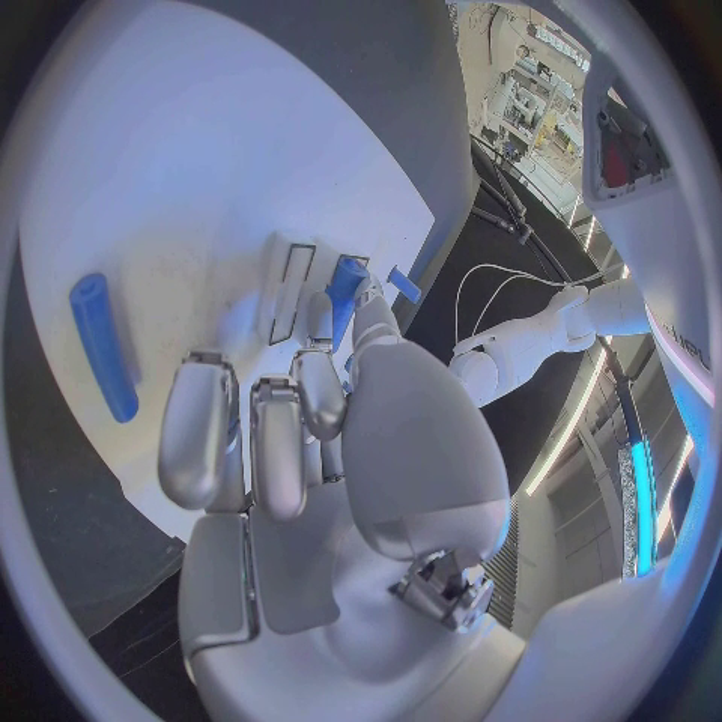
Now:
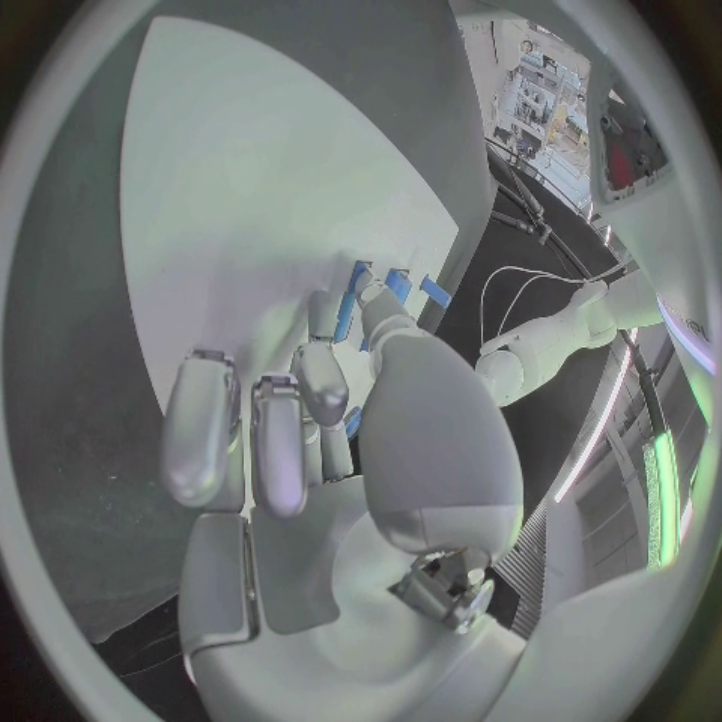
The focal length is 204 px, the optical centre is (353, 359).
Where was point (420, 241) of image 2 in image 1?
[387, 229]
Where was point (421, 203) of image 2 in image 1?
[388, 185]
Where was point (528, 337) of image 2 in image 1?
[505, 338]
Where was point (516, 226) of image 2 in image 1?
[497, 223]
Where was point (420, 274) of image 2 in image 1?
[387, 265]
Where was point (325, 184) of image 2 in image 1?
[246, 151]
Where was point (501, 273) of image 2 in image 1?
[479, 270]
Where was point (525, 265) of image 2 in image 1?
[504, 264]
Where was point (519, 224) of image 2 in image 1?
[500, 222]
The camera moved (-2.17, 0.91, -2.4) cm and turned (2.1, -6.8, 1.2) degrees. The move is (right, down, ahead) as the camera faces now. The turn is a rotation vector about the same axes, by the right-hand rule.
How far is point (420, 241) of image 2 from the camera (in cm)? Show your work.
In image 1: (387, 229)
Lens distortion: too large to triangulate
Estimated depth ≈ 20.0 cm
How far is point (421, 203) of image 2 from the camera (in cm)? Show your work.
In image 1: (388, 185)
Lens distortion: too large to triangulate
Estimated depth ≈ 16.6 cm
